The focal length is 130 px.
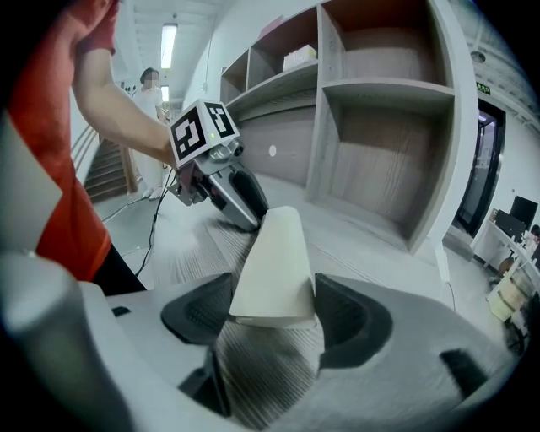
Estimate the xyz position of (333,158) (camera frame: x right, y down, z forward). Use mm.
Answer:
(178, -157, 325)

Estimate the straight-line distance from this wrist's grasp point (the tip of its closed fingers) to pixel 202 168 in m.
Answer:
0.139

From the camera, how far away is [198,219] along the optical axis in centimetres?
22.5

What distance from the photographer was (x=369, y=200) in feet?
0.978

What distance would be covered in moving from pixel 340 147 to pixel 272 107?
1.158 feet

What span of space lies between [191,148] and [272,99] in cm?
49.1

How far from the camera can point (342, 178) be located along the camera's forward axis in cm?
35.0

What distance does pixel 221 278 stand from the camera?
0.082 m

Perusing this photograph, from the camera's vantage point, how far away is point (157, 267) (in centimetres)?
12.2

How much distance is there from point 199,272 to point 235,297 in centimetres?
7.1

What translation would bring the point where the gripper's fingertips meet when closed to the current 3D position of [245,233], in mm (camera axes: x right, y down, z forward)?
(-33, -21, 89)

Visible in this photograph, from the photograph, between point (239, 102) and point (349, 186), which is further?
point (239, 102)

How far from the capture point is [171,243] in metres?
0.163

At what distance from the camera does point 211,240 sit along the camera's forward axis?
0.581 ft

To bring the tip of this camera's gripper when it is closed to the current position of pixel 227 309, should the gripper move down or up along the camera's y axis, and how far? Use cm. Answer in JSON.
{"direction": "down", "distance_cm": 2.0}

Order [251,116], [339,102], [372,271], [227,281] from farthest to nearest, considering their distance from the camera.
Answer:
[251,116] > [339,102] > [372,271] > [227,281]

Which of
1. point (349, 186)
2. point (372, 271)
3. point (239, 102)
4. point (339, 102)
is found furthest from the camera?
point (239, 102)

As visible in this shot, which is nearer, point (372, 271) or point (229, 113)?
point (372, 271)

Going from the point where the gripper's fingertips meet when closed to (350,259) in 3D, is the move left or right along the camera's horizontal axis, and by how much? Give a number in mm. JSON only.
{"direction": "right", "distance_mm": 117}

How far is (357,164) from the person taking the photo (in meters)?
0.301

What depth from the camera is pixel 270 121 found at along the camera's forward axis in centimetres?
49.7

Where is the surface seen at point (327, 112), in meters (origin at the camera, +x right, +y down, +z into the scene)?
(0.130, -0.232, 0.234)

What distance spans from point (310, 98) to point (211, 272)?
52.1 centimetres

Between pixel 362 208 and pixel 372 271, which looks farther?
pixel 362 208

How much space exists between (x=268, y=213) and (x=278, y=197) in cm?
14.8

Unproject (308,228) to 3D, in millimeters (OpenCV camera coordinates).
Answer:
(66, 27, 219)
